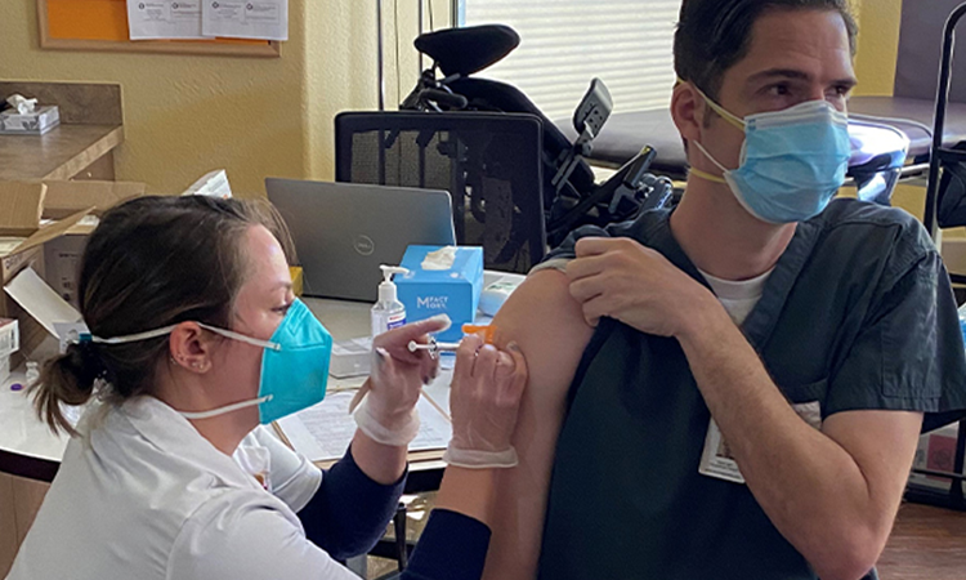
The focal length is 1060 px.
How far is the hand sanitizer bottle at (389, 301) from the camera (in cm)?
180.4
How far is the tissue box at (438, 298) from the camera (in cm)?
188.8
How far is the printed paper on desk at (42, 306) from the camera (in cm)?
171.5
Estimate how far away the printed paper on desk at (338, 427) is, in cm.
163.7
